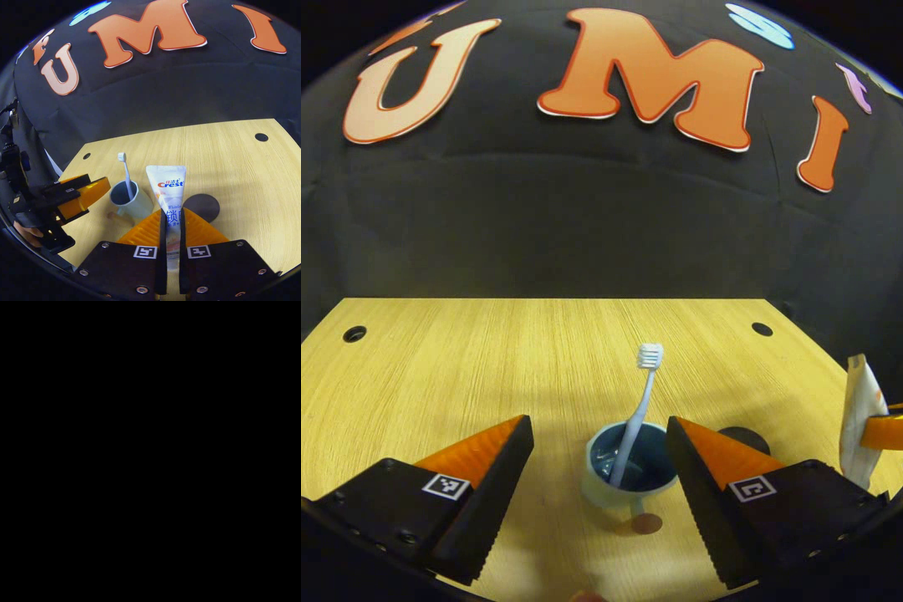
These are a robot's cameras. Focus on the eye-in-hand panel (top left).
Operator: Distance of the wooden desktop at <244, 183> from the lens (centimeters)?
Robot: 27.2 cm from the camera.
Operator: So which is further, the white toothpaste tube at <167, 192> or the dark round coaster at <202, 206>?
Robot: The dark round coaster lies farther out.
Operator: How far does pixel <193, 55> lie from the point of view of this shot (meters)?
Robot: Its depth is about 0.314 m.
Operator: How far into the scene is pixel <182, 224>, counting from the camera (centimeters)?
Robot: I'd estimate 10.3 cm.
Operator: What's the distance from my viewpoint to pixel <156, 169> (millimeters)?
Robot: 154 mm from the camera.
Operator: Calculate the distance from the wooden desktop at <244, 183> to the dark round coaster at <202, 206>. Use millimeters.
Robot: Just about 131 mm.
